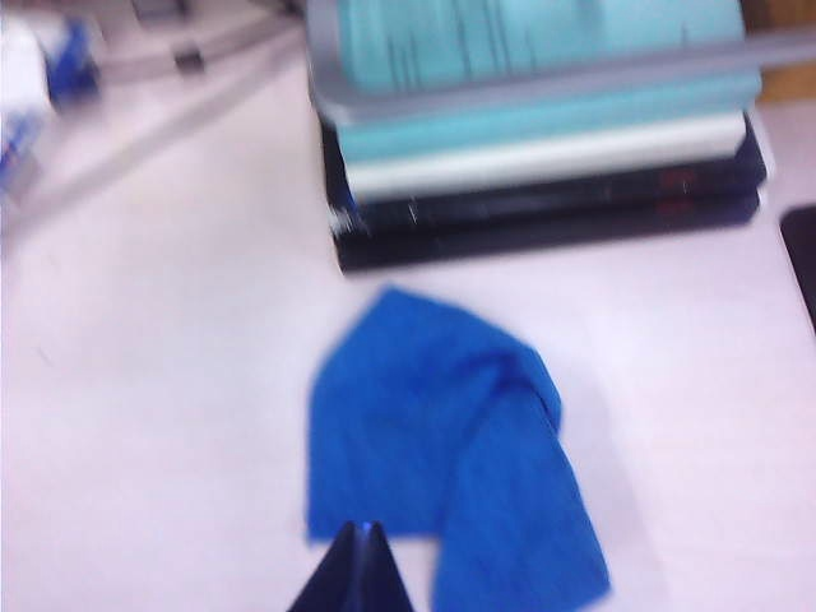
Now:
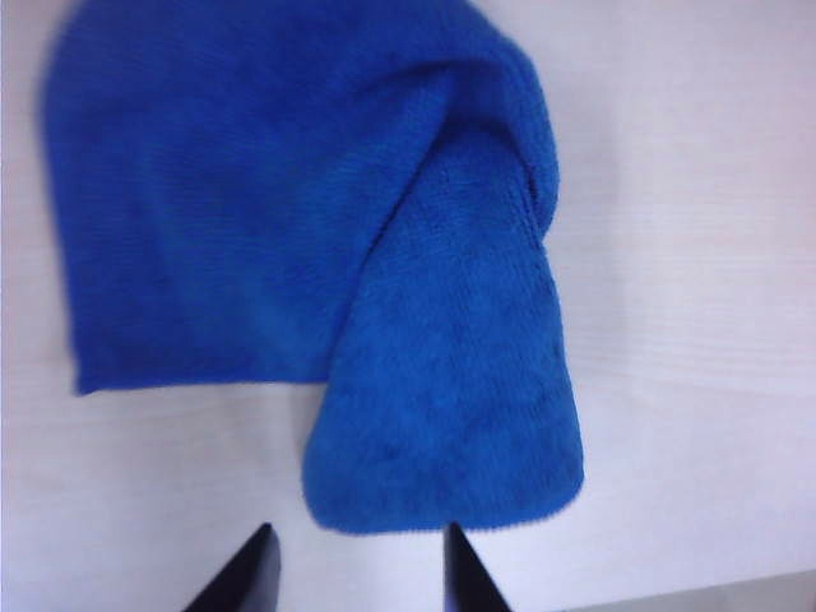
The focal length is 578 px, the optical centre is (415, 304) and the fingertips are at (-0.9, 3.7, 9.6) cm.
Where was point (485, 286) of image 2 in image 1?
[526, 457]
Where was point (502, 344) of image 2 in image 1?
[540, 488]
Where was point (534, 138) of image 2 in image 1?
[542, 384]
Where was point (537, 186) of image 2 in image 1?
[548, 407]
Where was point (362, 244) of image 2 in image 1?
[461, 442]
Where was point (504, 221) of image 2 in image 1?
[533, 424]
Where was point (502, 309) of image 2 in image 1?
[537, 468]
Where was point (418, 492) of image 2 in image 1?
[501, 592]
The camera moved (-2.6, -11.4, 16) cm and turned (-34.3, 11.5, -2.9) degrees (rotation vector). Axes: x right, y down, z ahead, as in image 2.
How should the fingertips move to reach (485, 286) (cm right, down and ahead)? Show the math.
In image 1: (526, 457)
Lens distortion: small
With the camera's turn undone = (526, 457) rotated by (34.3, -11.5, 2.9) degrees = (408, 101)
Shift in y = 101 - 286 = -185 px
Pixels from centre = 101 - 304 = -203 px
Depth = (focal length * move down - pixels from centre * move ahead) / shift = (578 * (-11.4) - (-203) * 16) / (-185) = (-6589.2 - (-3248)) / (-185) = -3341.2 / (-185) = 18.1 cm
Right of the camera = (x - centre x) * depth / focal length = (485 - 415) * 18.1 / 578 = 2.2 cm
Down from the camera = (y - centre y) * depth / focal length = (286 - 304) * 18.1 / 578 = -0.6 cm
From the fingertips = (right, down, depth) - fingertips = (2.2, -0.6, 18.1) - (-0.9, 3.7, 9.6) = (3.1, -4.3, 8.5) cm
Would the fingertips close on that exact spot? no
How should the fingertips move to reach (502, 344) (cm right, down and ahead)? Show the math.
In image 1: (540, 488)
Lens distortion: small
With the camera's turn undone = (540, 488) rotated by (34.3, -11.5, 2.9) degrees = (418, 133)
Shift in y = 133 - 344 = -211 px
Pixels from centre = 133 - 304 = -171 px
Depth = (focal length * move down - pixels from centre * move ahead) / shift = (578 * (-11.4) - (-171) * 16) / (-211) = (-6589.2 - (-2736)) / (-211) = -3853.2 / (-211) = 18.3 cm
Right of the camera = (x - centre x) * depth / focal length = (502 - 415) * 18.3 / 578 = 2.8 cm
Down from the camera = (y - centre y) * depth / focal length = (344 - 304) * 18.3 / 578 = 1.3 cm
From the fingertips = (right, down, depth) - fingertips = (2.8, 1.3, 18.3) - (-0.9, 3.7, 9.6) = (3.7, -2.4, 8.7) cm
Would the fingertips close on that exact spot? no
